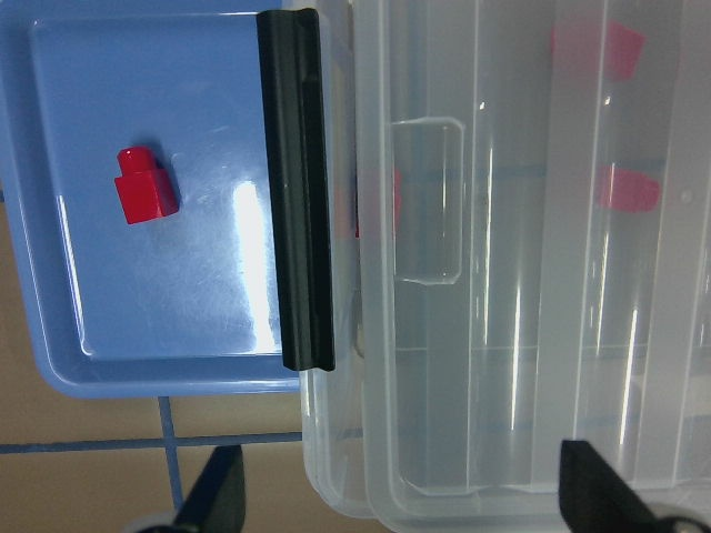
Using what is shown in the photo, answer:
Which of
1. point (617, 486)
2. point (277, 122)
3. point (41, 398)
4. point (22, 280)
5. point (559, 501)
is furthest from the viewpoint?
point (41, 398)

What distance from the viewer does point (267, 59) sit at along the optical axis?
238mm

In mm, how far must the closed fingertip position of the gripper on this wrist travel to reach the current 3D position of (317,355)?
114

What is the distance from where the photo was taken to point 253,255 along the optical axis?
1.450 feet

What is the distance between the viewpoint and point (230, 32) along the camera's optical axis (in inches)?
15.69

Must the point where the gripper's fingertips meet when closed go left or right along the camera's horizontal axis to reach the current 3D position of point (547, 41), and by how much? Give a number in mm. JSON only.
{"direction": "right", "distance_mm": 134}

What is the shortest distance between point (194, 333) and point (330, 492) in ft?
0.71

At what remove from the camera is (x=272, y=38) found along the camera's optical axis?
0.23 metres

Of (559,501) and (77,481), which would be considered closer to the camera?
(559,501)

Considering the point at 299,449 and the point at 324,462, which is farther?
the point at 299,449

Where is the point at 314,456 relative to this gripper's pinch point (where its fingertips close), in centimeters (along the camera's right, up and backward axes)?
(-3.8, -5.3, -13.8)

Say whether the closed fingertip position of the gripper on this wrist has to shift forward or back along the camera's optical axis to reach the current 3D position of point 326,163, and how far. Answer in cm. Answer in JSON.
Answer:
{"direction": "forward", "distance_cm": 9.0}

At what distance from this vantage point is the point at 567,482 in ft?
0.46

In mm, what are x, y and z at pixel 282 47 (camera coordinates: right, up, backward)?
(-35, 100, -234)

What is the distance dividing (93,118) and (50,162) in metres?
0.05

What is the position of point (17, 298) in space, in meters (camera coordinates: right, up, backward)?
(-0.301, -0.029, -0.449)

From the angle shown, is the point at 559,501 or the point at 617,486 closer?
the point at 617,486

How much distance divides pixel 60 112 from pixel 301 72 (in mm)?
278

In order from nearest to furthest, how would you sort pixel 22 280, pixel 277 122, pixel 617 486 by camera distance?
pixel 617 486, pixel 277 122, pixel 22 280

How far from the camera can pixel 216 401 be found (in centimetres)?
47.5

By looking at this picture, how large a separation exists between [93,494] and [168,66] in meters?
0.41

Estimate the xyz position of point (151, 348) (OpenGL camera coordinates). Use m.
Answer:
(-0.188, -0.074, -0.462)

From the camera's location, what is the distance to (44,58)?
402mm

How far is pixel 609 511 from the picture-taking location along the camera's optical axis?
115 mm

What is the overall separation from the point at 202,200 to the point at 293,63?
0.730 ft

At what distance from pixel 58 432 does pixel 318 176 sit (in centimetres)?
40.4

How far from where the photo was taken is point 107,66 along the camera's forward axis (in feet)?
1.32
